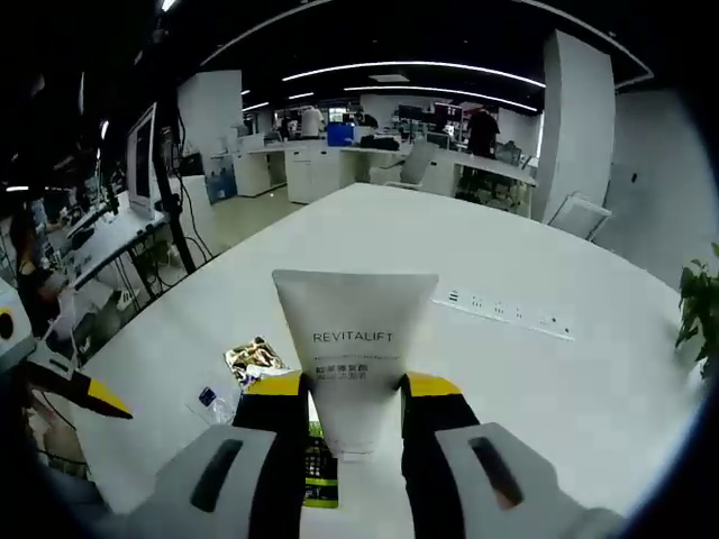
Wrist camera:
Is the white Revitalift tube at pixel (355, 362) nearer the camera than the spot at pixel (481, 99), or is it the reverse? white Revitalift tube at pixel (355, 362)
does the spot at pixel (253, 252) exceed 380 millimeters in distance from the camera Yes
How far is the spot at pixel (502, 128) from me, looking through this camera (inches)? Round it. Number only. 158
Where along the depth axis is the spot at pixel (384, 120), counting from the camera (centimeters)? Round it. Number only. 478
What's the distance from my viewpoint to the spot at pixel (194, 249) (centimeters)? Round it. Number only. 173
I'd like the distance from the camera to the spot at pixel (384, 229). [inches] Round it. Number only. 23
